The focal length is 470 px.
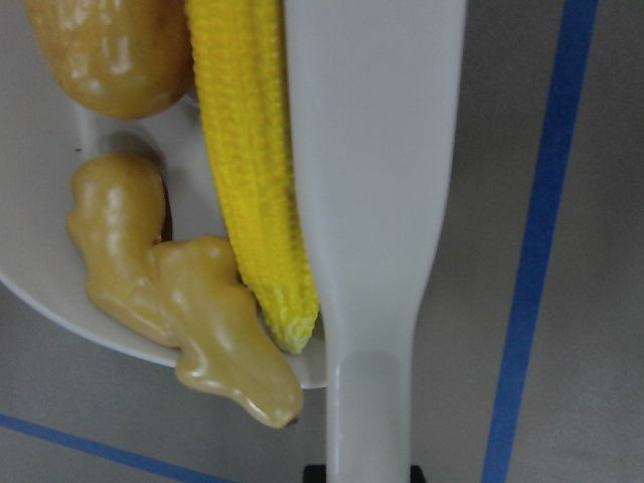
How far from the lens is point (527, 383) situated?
19.0 cm

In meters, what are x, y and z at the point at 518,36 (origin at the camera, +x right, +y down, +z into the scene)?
(0.067, -0.069, 0.159)

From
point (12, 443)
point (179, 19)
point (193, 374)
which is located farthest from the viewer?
point (12, 443)

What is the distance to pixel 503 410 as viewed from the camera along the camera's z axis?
0.197 metres

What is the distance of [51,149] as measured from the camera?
19.7cm

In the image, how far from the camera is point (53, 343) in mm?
266

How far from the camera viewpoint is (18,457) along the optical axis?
0.306 meters

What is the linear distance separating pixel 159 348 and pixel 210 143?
0.289ft

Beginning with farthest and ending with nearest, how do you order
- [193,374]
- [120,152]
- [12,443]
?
[12,443] → [120,152] → [193,374]

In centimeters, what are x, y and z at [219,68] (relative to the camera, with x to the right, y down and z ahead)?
(-2.9, -4.8, 13.0)

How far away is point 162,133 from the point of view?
7.92 inches

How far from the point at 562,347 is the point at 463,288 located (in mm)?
44

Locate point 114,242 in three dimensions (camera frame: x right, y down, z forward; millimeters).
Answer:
(-79, 1, 175)

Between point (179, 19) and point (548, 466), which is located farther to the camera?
point (548, 466)

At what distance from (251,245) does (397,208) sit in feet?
0.200

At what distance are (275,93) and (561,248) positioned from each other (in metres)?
0.119

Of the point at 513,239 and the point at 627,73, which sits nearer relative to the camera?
the point at 627,73

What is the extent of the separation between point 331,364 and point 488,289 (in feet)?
0.306

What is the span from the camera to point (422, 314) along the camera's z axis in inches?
7.74

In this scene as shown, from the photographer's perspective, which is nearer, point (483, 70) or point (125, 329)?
point (483, 70)

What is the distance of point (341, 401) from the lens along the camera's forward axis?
0.116 m

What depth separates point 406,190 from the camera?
0.345 ft

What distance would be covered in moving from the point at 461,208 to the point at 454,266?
0.024 m
